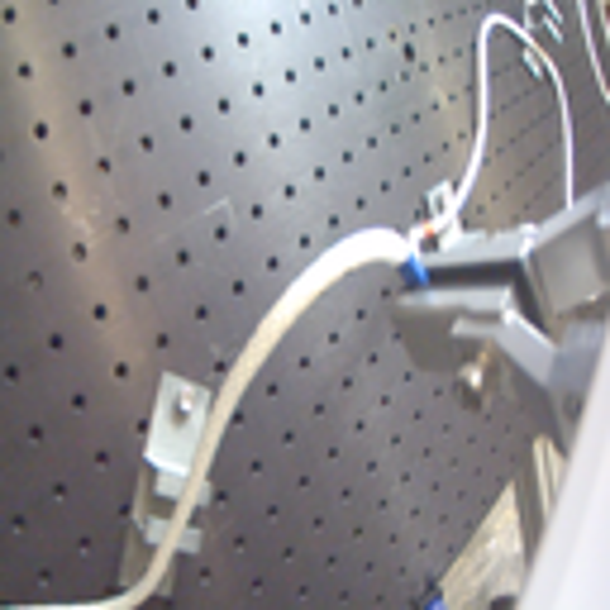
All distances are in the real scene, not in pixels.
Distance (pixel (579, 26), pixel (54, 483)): 661 mm
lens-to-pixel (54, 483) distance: 217 mm
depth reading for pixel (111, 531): 233 mm
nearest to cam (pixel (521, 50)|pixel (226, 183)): Pixel (226, 183)
